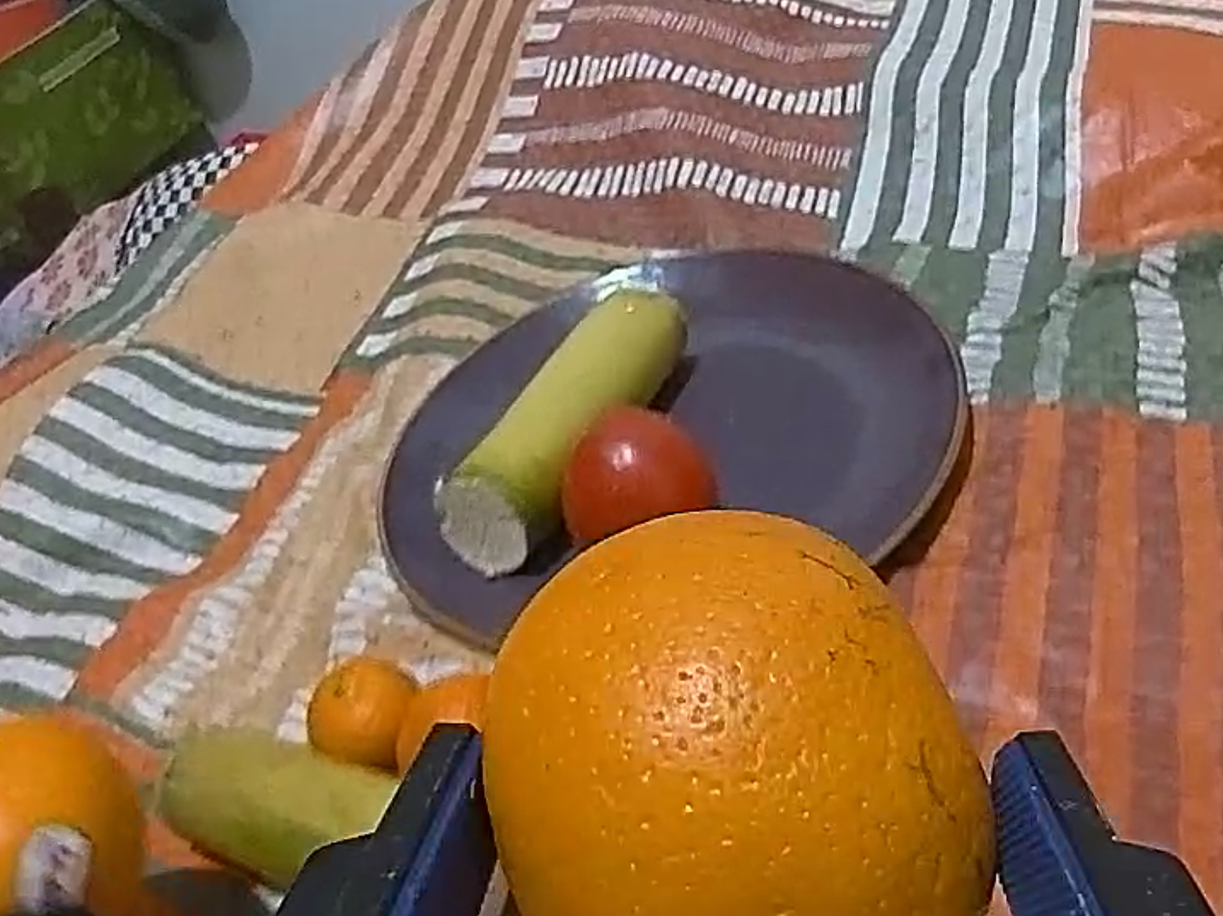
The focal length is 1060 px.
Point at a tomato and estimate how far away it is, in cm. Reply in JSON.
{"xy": [640, 463], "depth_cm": 29.0}
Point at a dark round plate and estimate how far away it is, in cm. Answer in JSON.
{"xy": [819, 386], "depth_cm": 35.1}
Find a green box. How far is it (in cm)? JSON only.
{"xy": [89, 108], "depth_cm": 129.9}
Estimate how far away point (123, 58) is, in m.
1.351
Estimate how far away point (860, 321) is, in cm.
36.2
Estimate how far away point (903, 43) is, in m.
0.508
